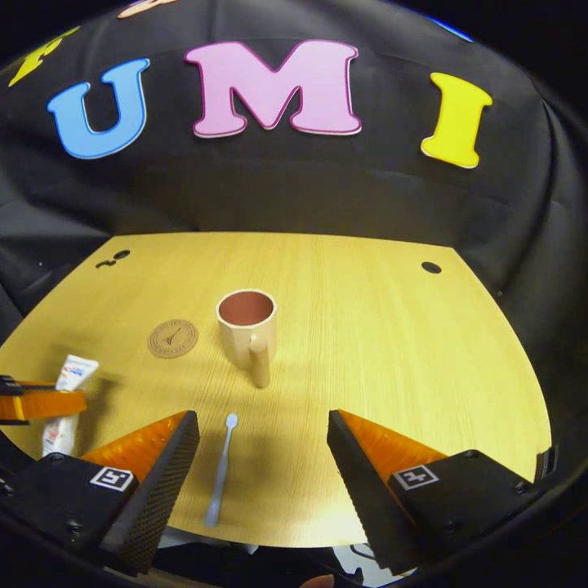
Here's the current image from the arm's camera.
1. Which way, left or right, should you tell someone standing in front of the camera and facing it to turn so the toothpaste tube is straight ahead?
Right
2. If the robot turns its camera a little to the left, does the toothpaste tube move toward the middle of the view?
Yes
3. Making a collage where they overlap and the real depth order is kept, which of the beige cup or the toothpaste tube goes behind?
The beige cup
